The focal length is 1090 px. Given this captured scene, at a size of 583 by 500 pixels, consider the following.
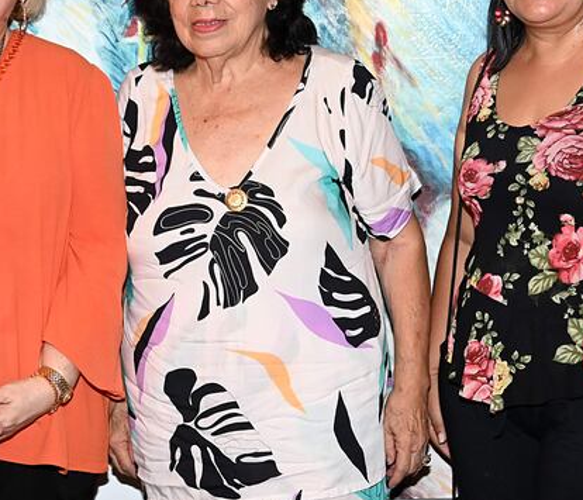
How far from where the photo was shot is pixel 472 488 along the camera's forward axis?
2033 millimetres

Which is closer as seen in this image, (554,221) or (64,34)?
(554,221)

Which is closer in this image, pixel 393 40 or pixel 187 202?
pixel 187 202

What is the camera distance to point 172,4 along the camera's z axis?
2.11 meters

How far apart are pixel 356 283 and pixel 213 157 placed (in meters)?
0.36

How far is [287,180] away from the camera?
2009mm

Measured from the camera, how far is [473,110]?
210cm

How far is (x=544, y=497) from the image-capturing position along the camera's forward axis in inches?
74.7

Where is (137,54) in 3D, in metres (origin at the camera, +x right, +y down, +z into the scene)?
(-0.35, -0.45, 2.49)

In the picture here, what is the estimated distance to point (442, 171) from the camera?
2.53m

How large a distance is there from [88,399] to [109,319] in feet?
0.51

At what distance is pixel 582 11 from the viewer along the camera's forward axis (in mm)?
1960

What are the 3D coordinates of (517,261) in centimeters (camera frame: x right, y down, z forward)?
(39, 2, 191)

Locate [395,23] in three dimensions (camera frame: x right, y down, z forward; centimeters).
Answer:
(24, -52, 248)

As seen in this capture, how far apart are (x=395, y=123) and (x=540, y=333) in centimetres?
79

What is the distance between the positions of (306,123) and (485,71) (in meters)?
0.39

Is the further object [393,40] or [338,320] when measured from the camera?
[393,40]

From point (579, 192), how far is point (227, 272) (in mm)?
630

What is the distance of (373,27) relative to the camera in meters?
2.48

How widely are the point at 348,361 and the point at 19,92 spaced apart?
78cm

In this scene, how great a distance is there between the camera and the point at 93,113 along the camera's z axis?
2.05 m
